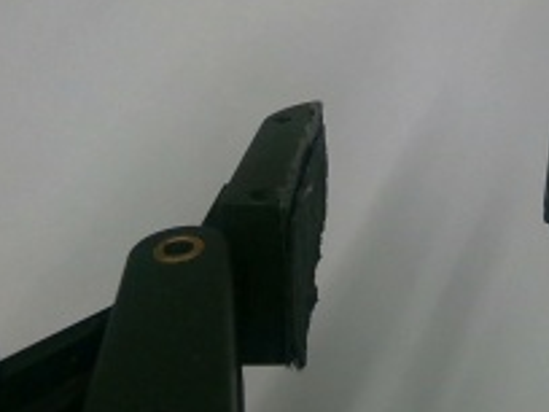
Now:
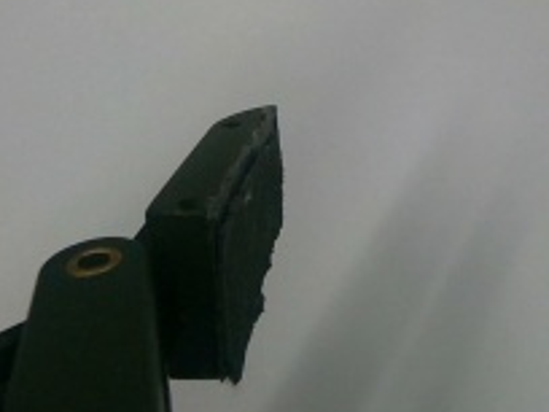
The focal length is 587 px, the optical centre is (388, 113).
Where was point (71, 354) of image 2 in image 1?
on the gripper
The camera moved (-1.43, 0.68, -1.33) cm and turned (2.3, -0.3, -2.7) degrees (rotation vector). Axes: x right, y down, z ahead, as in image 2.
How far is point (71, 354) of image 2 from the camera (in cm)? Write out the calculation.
In image 1: it moves with the camera, so can't triangulate
Depth ≈ 5.3 cm
